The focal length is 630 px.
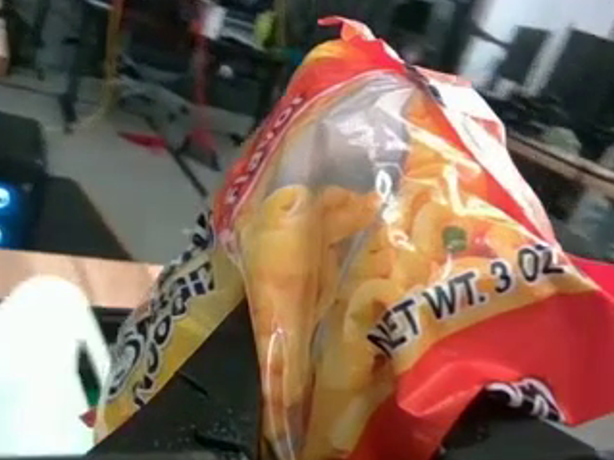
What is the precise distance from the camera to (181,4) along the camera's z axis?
4.15m

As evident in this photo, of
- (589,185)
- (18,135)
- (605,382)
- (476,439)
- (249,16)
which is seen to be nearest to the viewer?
(476,439)

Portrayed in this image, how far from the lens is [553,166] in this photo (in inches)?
121.12

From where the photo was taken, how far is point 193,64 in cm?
436.1

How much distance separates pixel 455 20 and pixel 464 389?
568.0 centimetres

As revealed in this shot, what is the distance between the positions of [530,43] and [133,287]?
4.29m

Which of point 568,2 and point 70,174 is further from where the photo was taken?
point 568,2

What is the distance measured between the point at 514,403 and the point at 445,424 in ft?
0.04

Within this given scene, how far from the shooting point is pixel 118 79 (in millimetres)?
4248

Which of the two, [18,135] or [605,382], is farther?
[18,135]

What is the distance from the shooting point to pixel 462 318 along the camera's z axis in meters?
0.08

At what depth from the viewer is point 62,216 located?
2614 millimetres

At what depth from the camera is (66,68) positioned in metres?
4.11

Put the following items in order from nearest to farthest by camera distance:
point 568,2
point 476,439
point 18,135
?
point 476,439 < point 18,135 < point 568,2

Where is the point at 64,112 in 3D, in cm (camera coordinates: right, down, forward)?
(-154.9, -74.9, 388.4)

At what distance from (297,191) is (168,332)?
3.2cm

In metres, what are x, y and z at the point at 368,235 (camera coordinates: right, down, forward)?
(0.008, 0.001, 0.084)

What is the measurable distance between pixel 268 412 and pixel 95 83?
4.49 metres

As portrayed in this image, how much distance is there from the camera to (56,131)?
3.60m

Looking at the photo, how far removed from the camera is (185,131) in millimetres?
4377

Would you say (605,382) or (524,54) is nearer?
(605,382)

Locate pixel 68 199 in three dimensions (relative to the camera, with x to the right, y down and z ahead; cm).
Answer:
(-110.2, -14.2, 281.5)
